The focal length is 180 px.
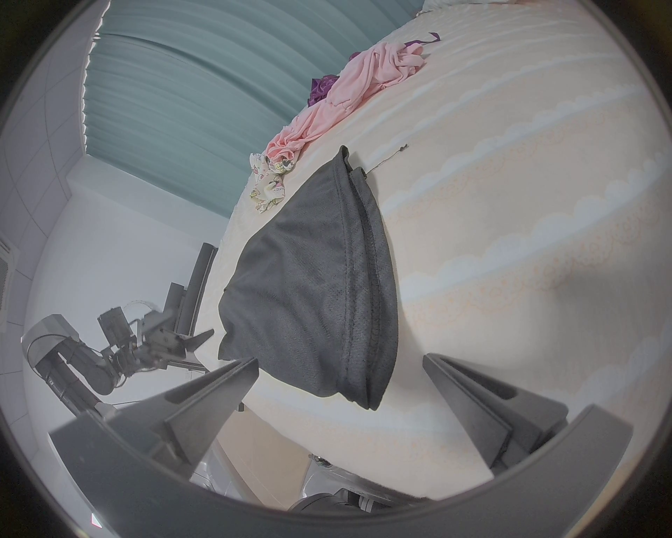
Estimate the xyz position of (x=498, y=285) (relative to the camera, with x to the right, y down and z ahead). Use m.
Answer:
(0.079, 0.008, 0.069)

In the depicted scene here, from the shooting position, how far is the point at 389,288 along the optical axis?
11.3 centimetres

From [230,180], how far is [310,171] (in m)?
2.08

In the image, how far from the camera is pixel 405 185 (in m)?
0.14

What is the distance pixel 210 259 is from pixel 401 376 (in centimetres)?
256.1

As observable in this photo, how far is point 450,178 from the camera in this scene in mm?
107

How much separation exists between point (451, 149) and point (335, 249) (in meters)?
0.12

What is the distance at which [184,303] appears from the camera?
170.3cm

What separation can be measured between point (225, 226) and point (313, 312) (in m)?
2.70

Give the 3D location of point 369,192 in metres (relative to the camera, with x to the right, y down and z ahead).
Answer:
(0.030, -0.067, 0.149)

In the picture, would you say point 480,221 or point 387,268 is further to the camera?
point 387,268

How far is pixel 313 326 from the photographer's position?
0.12 metres

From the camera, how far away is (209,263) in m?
2.02

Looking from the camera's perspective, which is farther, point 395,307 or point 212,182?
point 212,182

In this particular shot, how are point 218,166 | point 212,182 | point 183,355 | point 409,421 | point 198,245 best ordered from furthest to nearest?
point 198,245
point 212,182
point 218,166
point 183,355
point 409,421

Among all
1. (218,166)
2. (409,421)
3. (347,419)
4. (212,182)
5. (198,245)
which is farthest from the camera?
(198,245)

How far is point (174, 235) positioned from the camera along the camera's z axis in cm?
177.4

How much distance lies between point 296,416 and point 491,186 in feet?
0.74

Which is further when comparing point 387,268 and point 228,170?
point 228,170

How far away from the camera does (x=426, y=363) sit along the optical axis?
0.257 ft

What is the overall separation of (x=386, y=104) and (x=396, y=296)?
0.898 ft

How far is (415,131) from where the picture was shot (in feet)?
0.47

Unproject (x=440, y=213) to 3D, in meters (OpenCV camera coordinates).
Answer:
(0.069, -0.037, 0.106)
